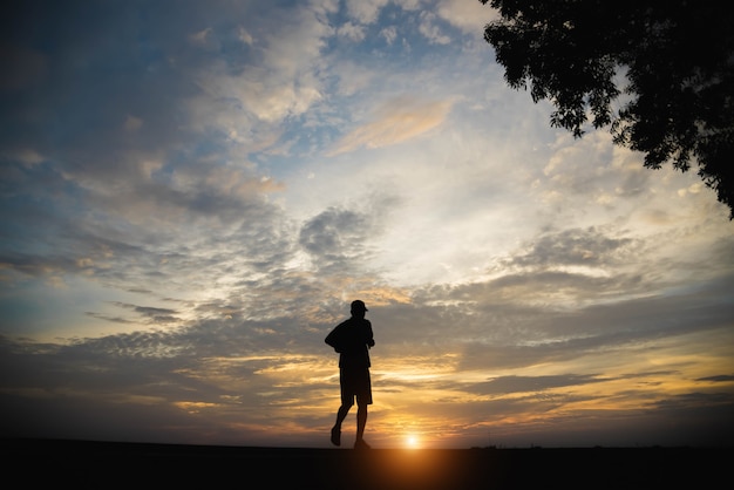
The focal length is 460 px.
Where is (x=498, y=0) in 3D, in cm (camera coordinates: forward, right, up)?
(1168, 336, 623)

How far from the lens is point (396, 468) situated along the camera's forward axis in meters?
4.71

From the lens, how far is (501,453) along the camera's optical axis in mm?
6961

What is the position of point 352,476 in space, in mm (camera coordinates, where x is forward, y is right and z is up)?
(4227, -135, -2136)

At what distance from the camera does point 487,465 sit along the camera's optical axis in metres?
5.04

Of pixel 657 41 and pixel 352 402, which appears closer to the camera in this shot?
pixel 352 402

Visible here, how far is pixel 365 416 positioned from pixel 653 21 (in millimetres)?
10585

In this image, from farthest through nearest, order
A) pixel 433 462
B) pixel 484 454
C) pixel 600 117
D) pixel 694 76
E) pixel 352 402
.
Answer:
pixel 600 117, pixel 694 76, pixel 352 402, pixel 484 454, pixel 433 462

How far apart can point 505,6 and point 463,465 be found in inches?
437

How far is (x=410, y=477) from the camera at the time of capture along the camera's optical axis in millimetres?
4180

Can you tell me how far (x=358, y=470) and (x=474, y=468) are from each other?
1261 millimetres

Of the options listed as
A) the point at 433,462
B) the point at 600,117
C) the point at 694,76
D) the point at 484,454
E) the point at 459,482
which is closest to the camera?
the point at 459,482

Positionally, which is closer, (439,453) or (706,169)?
(439,453)

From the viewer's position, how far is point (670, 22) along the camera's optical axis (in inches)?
397

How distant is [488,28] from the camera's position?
1241 centimetres

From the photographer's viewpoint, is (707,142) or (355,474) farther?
(707,142)

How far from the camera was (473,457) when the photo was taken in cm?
584

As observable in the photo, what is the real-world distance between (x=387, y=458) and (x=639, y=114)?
445 inches

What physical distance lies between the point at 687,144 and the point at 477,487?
1180cm

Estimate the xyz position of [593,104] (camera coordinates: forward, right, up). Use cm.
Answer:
(1262, 625, 386)

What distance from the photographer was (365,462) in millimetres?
5117

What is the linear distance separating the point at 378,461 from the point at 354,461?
0.31 metres

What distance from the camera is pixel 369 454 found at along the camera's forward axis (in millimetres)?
6273
